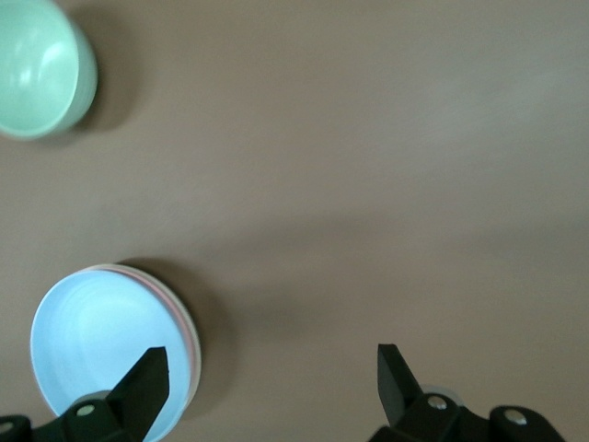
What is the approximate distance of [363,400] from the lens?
1.234 feet

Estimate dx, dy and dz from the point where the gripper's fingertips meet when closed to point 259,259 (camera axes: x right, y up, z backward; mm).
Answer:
(-29, 21, -216)

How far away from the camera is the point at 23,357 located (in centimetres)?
45.2

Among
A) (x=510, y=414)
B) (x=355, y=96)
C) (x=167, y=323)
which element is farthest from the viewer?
(x=167, y=323)

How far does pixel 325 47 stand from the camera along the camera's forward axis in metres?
0.339

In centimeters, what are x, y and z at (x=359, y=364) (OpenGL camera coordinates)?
(6.6, -14.9, -37.3)

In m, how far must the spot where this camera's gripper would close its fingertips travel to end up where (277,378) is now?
0.254

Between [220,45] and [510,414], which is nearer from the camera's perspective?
[510,414]

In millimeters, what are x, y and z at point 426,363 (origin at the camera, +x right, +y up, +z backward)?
(131, -142, -357)

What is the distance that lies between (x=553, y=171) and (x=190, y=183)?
0.350m

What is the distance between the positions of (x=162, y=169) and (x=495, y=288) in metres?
0.360

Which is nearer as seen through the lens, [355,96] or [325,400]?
[355,96]

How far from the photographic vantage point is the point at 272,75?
353mm

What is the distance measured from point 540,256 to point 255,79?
318 millimetres

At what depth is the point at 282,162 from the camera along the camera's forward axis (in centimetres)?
36.2

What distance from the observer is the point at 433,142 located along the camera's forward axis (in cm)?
33.1

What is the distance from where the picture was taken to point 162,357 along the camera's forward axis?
0.143 m

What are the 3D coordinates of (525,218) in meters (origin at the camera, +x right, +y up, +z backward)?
(0.207, 0.003, -0.321)

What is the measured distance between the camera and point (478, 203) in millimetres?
329

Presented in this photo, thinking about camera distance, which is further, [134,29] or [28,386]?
[28,386]

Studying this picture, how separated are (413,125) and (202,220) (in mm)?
236

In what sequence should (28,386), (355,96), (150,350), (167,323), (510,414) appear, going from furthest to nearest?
1. (28,386)
2. (167,323)
3. (355,96)
4. (150,350)
5. (510,414)

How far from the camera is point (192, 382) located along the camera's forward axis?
1.196 feet

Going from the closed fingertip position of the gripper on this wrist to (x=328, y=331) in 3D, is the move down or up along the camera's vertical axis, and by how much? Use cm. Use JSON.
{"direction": "down", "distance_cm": 5.5}

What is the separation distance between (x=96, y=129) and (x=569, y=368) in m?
0.542

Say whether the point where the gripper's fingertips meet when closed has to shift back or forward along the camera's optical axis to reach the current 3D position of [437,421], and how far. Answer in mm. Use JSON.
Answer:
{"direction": "back", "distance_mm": 68}

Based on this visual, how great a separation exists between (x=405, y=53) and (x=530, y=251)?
21.5cm
